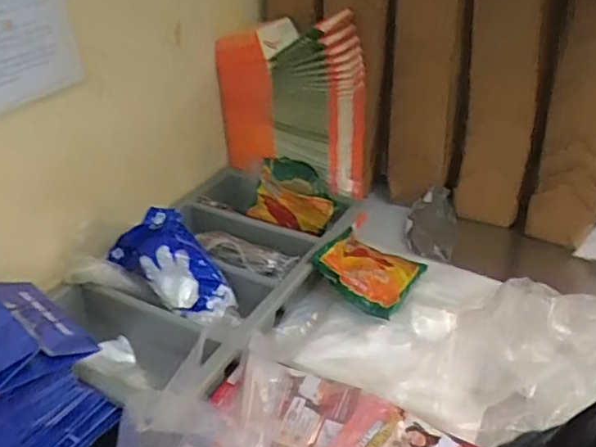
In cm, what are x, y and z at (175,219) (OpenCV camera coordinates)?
(-16.8, -0.5, 77.5)

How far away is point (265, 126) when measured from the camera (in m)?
0.968

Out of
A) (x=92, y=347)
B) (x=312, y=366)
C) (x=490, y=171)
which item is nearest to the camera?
(x=92, y=347)

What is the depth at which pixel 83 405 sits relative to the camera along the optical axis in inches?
23.21

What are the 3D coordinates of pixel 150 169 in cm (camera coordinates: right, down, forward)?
(-30.3, -11.0, 115.6)

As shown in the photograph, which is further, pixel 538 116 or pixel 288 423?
pixel 538 116

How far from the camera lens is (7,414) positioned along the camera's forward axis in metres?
0.523

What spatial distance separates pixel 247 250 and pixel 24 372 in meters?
0.360

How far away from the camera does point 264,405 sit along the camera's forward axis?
0.633m

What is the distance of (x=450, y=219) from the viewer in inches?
40.98

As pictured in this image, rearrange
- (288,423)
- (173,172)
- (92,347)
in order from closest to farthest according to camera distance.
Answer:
(92,347) → (288,423) → (173,172)

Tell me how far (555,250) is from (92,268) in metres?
0.703

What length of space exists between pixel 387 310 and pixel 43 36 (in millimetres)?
544

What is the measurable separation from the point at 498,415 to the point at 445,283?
0.817ft

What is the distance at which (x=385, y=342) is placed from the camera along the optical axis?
719 mm

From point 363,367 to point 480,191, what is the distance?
484 mm

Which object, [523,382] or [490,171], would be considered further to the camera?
[490,171]

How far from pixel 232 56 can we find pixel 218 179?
27.9 centimetres

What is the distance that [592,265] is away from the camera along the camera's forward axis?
85.9 cm

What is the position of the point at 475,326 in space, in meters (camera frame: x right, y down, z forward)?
(0.218, 0.126, 0.694)

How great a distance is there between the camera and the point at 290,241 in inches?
33.86

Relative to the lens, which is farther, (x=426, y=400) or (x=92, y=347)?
(x=426, y=400)

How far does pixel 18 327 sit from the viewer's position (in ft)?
1.746
